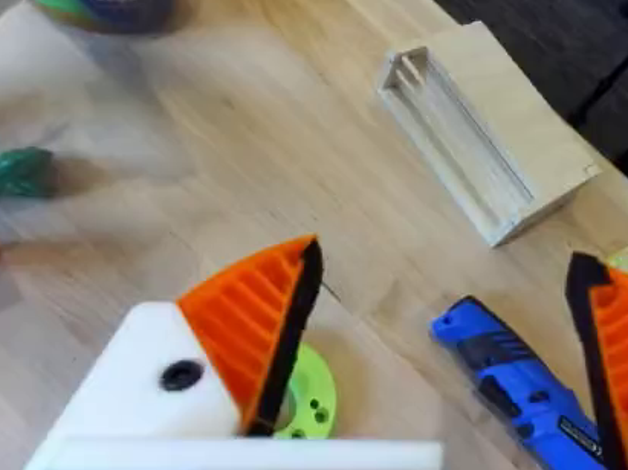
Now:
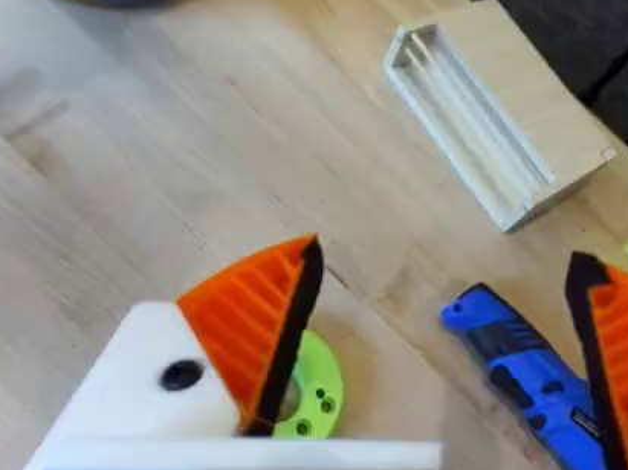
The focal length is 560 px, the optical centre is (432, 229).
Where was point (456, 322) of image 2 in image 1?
[446, 334]
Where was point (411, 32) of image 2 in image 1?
[402, 55]
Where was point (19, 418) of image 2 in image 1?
[20, 430]
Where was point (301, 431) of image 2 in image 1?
[297, 438]
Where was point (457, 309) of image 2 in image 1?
[447, 321]
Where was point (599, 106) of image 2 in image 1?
[586, 126]
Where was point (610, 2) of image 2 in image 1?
[596, 24]
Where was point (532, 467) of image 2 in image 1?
out of view
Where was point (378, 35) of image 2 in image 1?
[369, 58]
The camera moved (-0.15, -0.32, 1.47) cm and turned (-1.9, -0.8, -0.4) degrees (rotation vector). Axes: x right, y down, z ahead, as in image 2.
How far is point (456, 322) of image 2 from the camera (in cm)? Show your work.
In image 1: (446, 334)
Lens distortion: small
Corrected for the turn = (446, 334) rotated by (1.9, 0.8, 0.4) degrees = (453, 315)
Disparity in y = 315 - 322 = -7 px, too small to triangulate
Depth by eye ≈ 39.3 cm
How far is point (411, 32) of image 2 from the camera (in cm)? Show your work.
In image 1: (402, 55)
Lens distortion: small
Corrected for the turn = (402, 55) rotated by (1.9, 0.8, 0.4) degrees = (411, 34)
Disparity in y = 34 - 32 = 2 px, too small to triangulate
Depth by eye ≈ 45.6 cm
